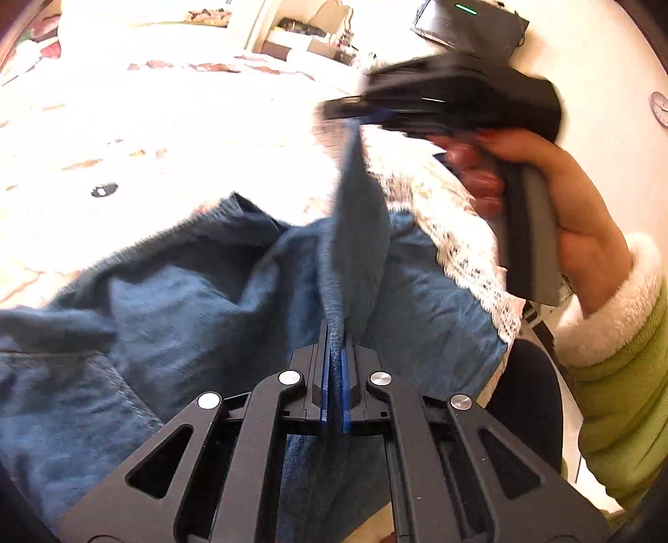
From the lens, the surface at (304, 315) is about five inches away.
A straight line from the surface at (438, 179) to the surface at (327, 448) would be twenty-two inches long.
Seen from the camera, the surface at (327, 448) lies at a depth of four inches.
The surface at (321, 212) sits ten inches from the camera.
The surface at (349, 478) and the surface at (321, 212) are nine inches apart.
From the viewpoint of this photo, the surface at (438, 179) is twenty inches away.
